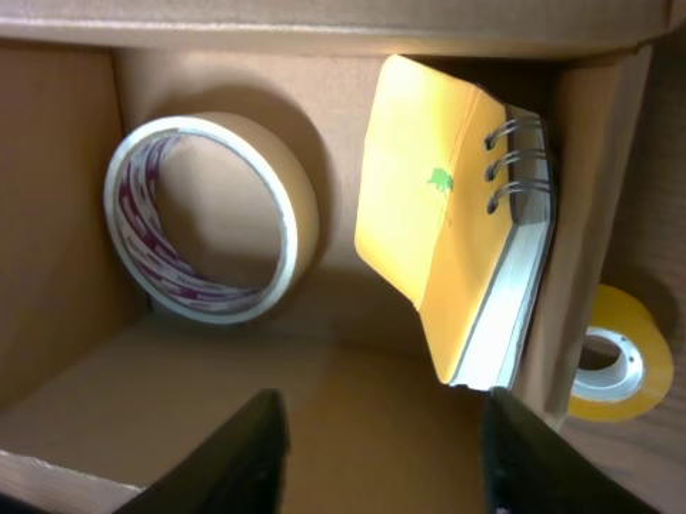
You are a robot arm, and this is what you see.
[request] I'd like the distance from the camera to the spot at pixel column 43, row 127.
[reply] 185 mm.
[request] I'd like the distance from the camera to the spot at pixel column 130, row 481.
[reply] 155 mm.
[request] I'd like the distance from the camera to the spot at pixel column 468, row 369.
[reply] 131 mm.
